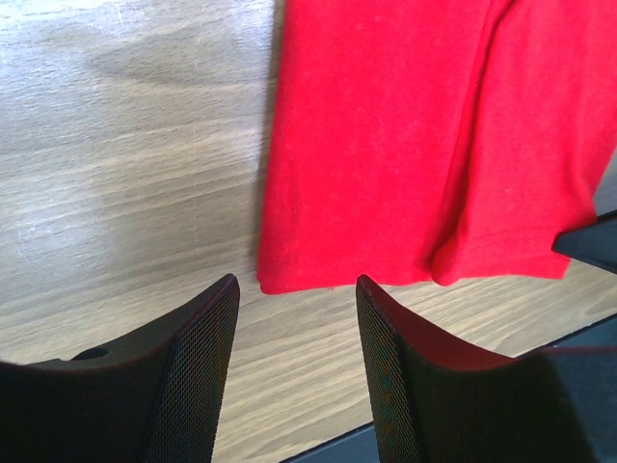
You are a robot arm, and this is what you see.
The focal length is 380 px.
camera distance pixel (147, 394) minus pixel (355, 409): -19 centimetres.
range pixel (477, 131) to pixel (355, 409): 19 centimetres.
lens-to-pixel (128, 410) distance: 6 centimetres.
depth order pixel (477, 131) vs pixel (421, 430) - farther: Pixel (477, 131).
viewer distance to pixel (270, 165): 17 centimetres.
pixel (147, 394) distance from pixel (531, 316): 30 centimetres.
